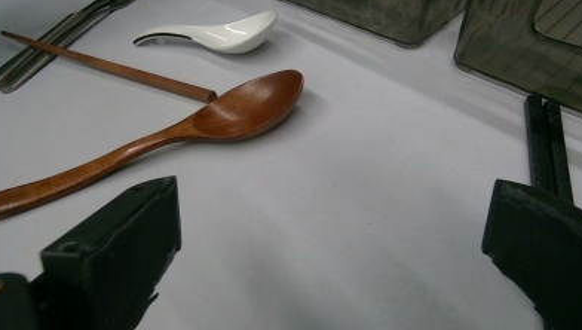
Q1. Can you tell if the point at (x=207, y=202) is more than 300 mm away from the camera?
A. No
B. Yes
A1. A

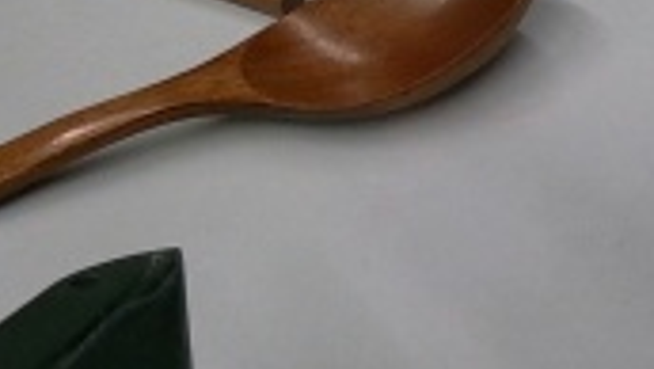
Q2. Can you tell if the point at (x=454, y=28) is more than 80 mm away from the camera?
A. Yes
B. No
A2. A

